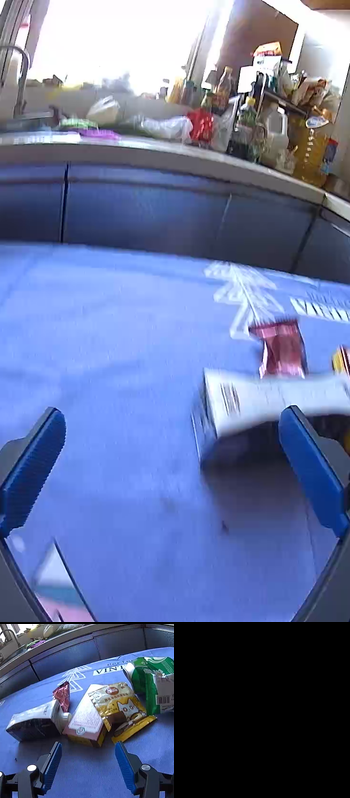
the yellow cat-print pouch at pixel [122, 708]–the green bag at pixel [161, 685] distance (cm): 6.9
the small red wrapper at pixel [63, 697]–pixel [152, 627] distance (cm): 72.7
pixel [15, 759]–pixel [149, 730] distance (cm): 24.9
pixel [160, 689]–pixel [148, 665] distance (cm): 6.8
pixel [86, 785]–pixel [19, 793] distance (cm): 10.5
